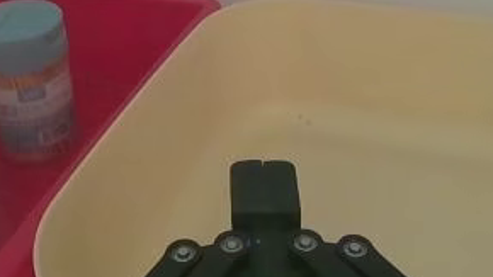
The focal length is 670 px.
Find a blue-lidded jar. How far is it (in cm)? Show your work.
Position in the image: (16, 36)
Edges: (10, 0), (40, 161)
Size in the image = sqrt((40 - 10)**2 + (161 - 0)**2) = 164 px
Actual size ~ 8.9 cm
Distance = focal length * actual size / size in the image = 670 * 8.9 / 164 = 36.4 cm
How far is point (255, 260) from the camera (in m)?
0.143
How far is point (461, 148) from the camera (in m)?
0.383
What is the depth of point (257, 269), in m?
0.142
